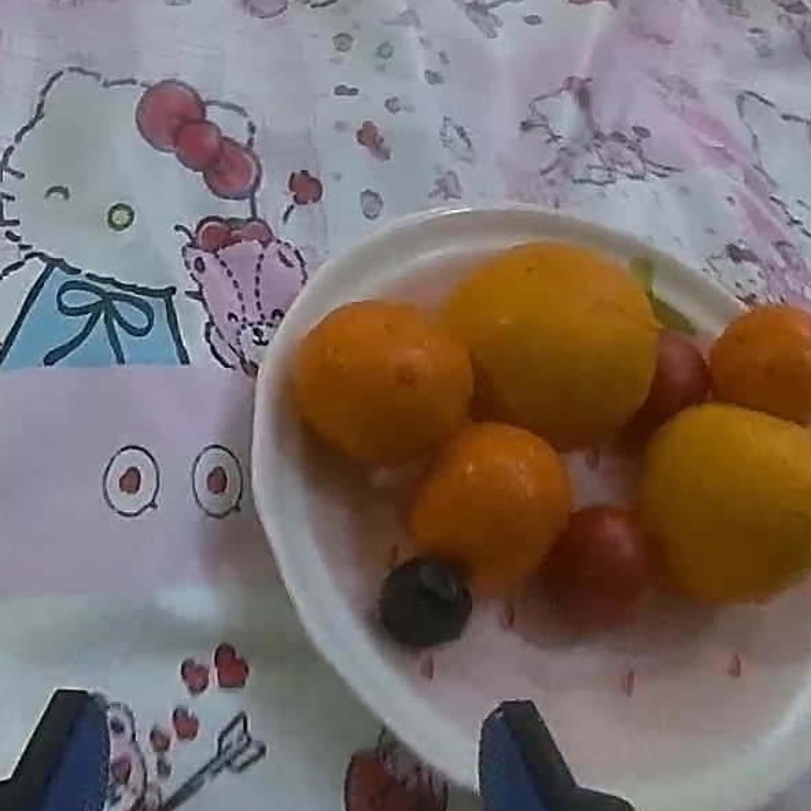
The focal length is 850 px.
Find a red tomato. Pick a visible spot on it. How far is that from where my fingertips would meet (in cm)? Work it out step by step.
Where the fingertips would meet: pixel (289, 723), depth ≈ 13.1 cm
Red tomato: pixel (601, 571), depth ≈ 21.2 cm
Ahead = object depth - fingertip depth = 21.2 - 13.1 = 8.1 cm
Right of the fingertips ≈ 8.2 cm
Down from the fingertips ≈ -1.7 cm
Total distance = √(ahead² + right² + down²) = √(8.1² + 8.2² + (-1.7)²) = 11.7 cm
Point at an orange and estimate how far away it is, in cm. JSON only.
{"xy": [556, 324], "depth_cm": 21.0}
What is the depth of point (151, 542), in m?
0.205
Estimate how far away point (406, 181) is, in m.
0.274
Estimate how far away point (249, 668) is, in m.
0.201
